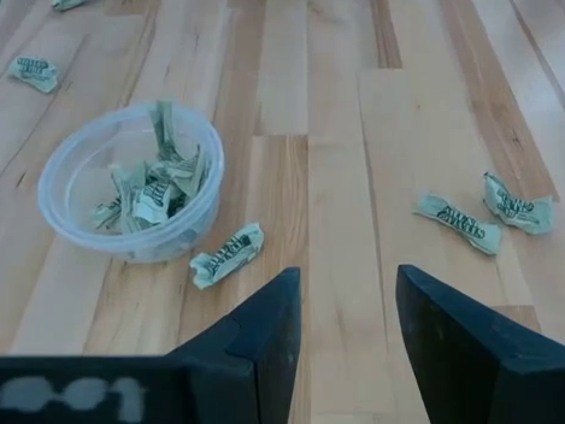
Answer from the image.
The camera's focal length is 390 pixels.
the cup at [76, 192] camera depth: 25.5 cm.
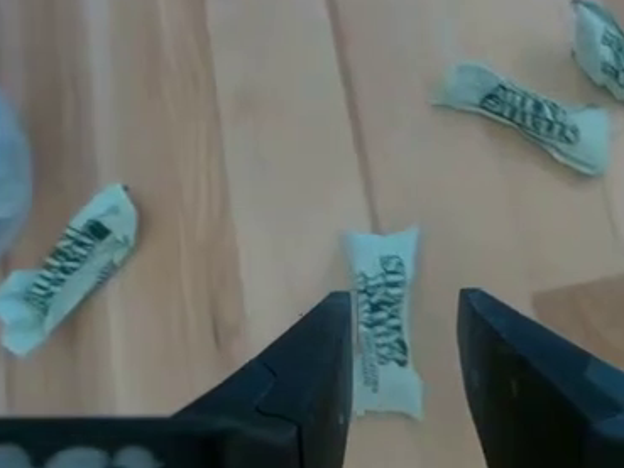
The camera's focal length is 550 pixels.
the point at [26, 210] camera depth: 19.0 cm.
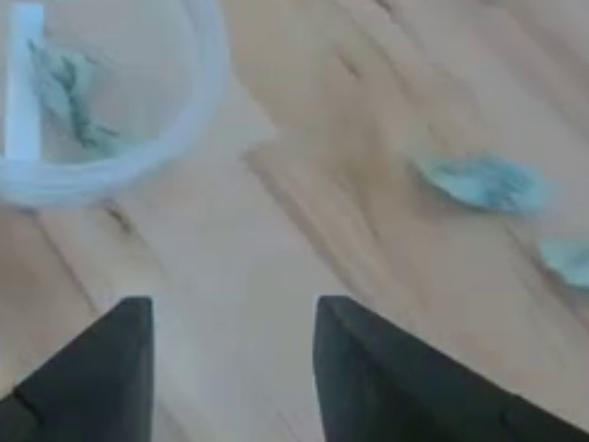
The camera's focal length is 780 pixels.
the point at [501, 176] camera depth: 31.0 cm.
